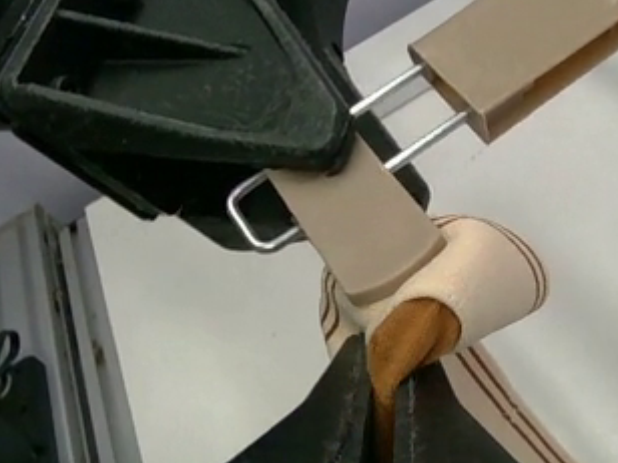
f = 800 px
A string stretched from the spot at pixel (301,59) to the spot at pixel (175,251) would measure 18.5 inches.
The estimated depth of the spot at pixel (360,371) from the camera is 4.7 inches.
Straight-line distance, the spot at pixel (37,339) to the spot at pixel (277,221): 19.1 inches.
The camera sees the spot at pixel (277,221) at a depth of 7.4 inches.
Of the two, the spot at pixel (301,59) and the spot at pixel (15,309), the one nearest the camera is the spot at pixel (301,59).
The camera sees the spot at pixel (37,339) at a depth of 24.5 inches.
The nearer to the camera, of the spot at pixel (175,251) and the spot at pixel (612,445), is the spot at pixel (612,445).
